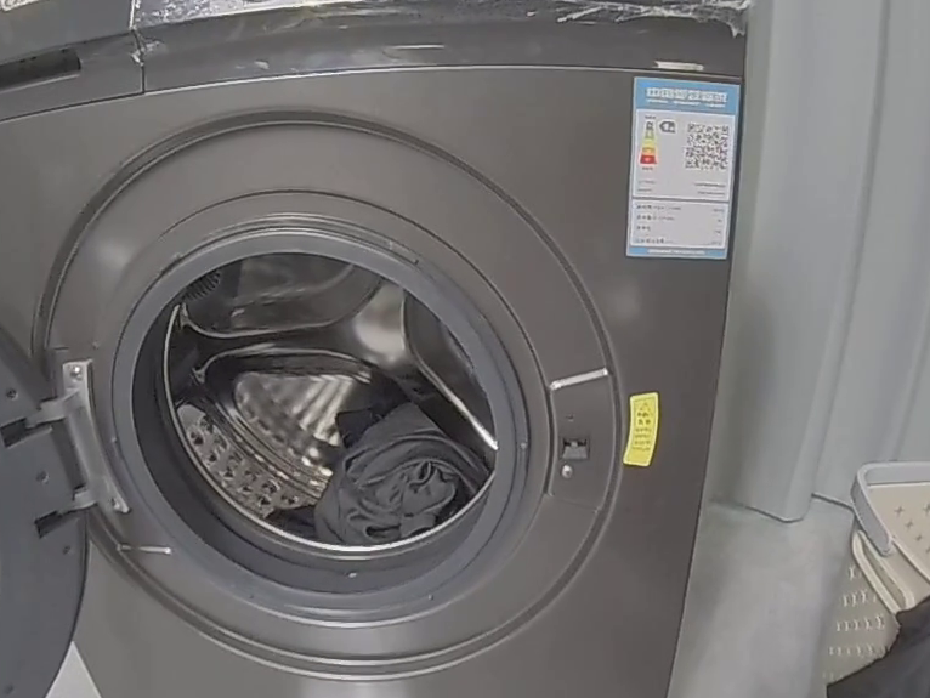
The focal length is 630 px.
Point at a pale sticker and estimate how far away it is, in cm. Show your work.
Location: (684, 119)
Opposite edges: (677, 258), (687, 81)
Size in pixels = sqrt((687 - 677)**2 + (258 - 81)**2) = 177 px
Real size ~ 11.0 cm
Depth = focal length * real size / size in pixels = 630 * 11.0 / 177 = 39.2 cm
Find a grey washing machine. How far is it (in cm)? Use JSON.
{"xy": [311, 359], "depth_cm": 74.4}
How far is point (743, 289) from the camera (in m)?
1.053
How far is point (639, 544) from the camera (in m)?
0.480
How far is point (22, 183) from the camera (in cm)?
36.1
